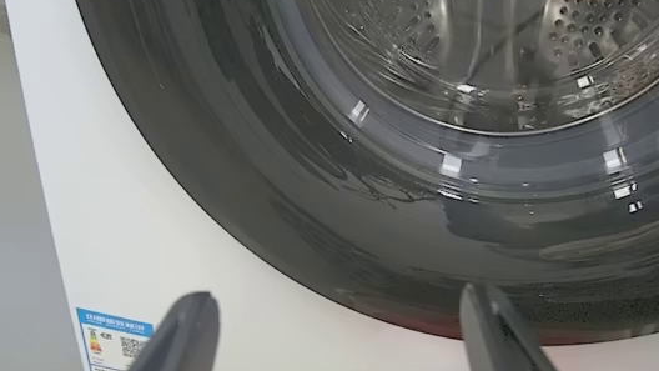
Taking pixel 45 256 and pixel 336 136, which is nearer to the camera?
pixel 336 136

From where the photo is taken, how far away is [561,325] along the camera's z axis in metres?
0.367

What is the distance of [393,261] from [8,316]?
473mm

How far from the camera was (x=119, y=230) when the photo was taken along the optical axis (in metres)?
0.441

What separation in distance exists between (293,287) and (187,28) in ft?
0.660

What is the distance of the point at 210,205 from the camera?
36.8 centimetres

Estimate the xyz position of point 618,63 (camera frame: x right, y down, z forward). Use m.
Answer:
(0.165, -0.070, 0.342)

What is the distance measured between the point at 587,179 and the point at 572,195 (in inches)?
0.51

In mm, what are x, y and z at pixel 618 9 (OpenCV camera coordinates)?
(158, -96, 326)

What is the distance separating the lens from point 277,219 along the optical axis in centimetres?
36.6

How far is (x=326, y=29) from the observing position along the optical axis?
1.157ft

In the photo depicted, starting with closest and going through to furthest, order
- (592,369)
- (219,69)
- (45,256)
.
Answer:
(219,69), (592,369), (45,256)

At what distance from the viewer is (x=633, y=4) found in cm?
32.3

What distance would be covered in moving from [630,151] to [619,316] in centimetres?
9.9

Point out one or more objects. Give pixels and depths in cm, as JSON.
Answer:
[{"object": "washing machine door", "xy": [160, 14], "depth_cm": 32.0}]

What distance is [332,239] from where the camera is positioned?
1.208 ft

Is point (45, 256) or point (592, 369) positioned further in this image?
point (45, 256)

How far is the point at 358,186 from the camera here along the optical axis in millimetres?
362
